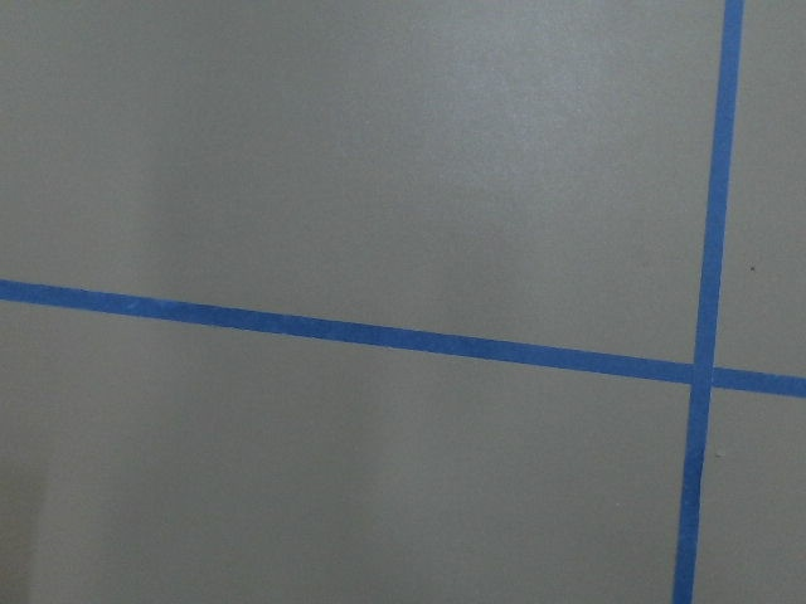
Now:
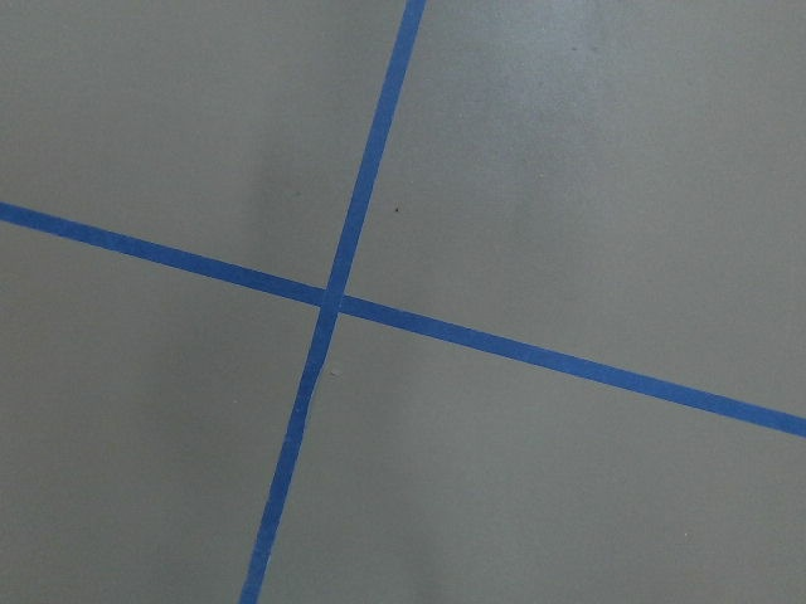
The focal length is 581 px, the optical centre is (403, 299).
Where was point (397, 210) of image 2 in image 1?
[753, 267]
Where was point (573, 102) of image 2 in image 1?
out of view
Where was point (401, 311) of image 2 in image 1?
[778, 376]
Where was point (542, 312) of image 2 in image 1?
out of view
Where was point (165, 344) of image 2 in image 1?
[529, 451]
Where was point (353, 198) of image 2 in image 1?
[704, 261]
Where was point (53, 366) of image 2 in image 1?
[407, 496]
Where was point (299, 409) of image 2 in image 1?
[688, 502]
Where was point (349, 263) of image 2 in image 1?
[713, 332]
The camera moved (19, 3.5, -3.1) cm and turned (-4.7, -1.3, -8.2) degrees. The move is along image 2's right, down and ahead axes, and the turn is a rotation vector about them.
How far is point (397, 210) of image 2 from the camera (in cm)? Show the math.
In image 1: (753, 267)
Lens distortion: small
Corrected for the turn = (753, 267) rotated by (4.7, 1.3, 8.2) degrees = (777, 271)
Parallax in x = 777 - 397 = 380 px
Pixels from centre = 777 - 403 = 374 px
Depth = (focal length * move right - pixels from centre * move ahead) / parallax = (581 * 19 - 374 * (-3.1)) / 380 = (11039 - (-1159.4)) / 380 = 12198.4 / 380 = 32.1 cm
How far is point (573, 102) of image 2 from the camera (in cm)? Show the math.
In image 1: out of view, so can't triangulate
Estimated depth: about 31.9 cm
